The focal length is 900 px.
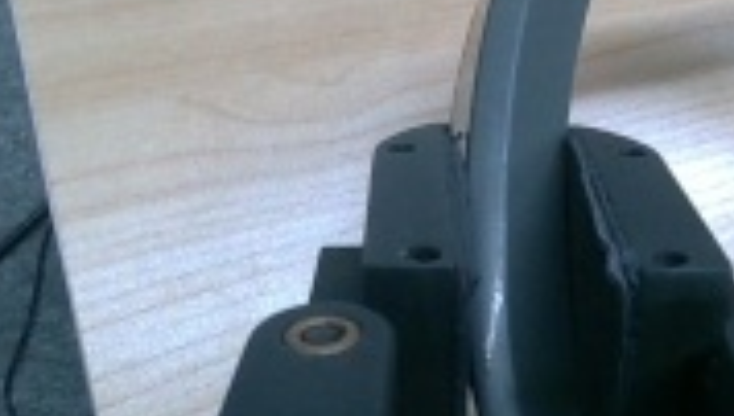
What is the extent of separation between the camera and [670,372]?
0.08 metres

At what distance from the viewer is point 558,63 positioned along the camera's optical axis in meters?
0.10

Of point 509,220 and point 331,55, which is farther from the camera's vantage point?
point 331,55

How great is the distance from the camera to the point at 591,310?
0.09m

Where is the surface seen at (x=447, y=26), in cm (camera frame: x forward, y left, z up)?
(22.3, -2.1, 4.5)

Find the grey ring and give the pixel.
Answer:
(521,109)

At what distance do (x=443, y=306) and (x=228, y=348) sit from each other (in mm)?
118

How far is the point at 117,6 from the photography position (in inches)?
8.48

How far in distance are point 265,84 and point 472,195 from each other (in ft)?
0.40

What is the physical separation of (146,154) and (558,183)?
126 millimetres

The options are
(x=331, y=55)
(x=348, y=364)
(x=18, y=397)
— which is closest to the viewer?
(x=348, y=364)

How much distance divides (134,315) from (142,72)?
0.06 m

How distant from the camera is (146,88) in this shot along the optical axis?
8.25 inches

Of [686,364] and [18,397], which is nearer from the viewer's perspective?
[686,364]

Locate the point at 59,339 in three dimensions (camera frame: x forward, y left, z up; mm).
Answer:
(796, 262, -115)

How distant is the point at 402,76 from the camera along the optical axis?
0.713 feet

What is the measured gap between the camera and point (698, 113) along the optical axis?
223 mm

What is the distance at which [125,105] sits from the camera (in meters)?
0.21
